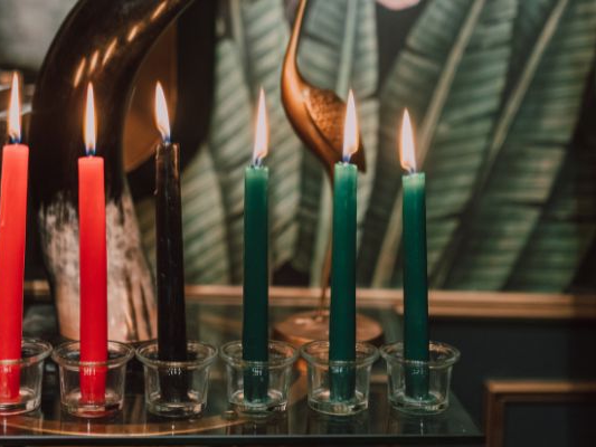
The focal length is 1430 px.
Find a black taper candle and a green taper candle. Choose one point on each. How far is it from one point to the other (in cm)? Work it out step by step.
Black taper candle: pixel (169, 267), depth: about 107.9 cm
Green taper candle: pixel (256, 265), depth: about 108.5 cm
Offset in the image plane: about 6.6 cm
Depth offset = 108.5 - 107.9 = 0.6 cm
Total distance = sqrt(offset in the image plane^2 + depth offset^2) = sqrt(6.6^2 + 0.6^2) = 6.6 cm
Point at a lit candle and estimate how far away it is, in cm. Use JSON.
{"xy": [10, 255], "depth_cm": 108.0}
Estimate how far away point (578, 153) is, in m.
1.56
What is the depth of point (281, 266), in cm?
158.6
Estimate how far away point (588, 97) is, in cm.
154.4
